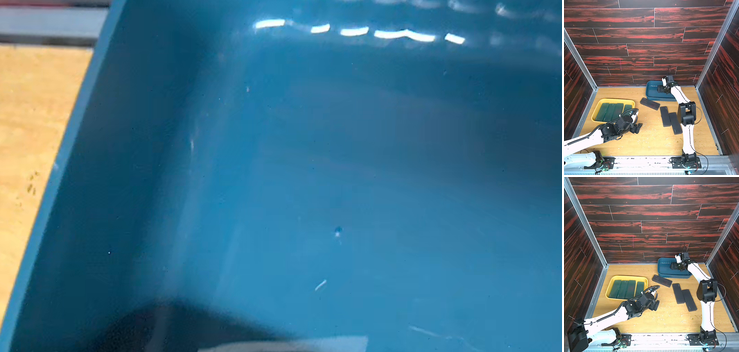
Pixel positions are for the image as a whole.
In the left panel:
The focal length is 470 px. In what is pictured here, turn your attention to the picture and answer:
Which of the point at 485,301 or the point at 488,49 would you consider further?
the point at 488,49

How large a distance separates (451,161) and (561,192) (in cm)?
5.2

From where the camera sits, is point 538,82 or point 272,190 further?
point 272,190

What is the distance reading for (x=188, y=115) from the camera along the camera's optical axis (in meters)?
0.27

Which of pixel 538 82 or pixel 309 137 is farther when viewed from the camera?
pixel 309 137

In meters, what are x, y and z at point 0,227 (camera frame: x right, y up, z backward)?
(-0.175, -0.032, -0.317)

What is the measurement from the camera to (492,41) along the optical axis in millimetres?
224

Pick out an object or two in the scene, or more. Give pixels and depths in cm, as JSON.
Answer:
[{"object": "blue box", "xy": [457, 155], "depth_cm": 22.3}]

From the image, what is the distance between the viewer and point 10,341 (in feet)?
0.64

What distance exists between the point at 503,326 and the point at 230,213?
14.7 cm

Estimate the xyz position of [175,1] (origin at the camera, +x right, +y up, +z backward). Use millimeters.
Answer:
(-50, 79, -247)

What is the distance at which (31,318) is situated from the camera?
8.01 inches

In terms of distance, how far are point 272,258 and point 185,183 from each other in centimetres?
6.4

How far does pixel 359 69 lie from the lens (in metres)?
0.25

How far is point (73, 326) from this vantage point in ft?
0.71

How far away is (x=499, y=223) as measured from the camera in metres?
0.21

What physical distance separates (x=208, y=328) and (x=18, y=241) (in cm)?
14.6

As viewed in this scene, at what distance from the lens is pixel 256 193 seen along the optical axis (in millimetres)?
256
